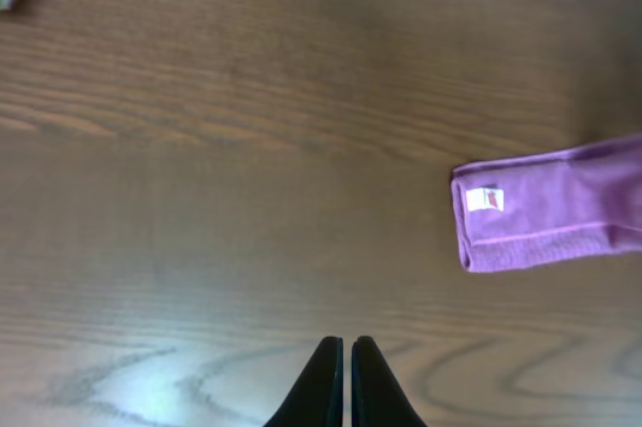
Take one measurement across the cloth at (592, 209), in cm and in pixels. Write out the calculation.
Actual span: about 12.3 cm
Edges: (587, 146), (596, 254)
Span in the image = sqrt((596 - 587)^2 + (254 - 146)^2) = 108 px
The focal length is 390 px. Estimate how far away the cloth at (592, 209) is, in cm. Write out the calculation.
Depth = focal length * actual span / span in the image = 390 * 12.3 / 108 = 44.4 cm
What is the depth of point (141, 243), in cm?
33.9
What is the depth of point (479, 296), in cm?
40.6
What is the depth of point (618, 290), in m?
0.444
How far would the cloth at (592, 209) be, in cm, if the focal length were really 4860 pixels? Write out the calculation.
Depth = focal length * actual span / span in the image = 4860 * 12.3 / 108 = 553.5 cm
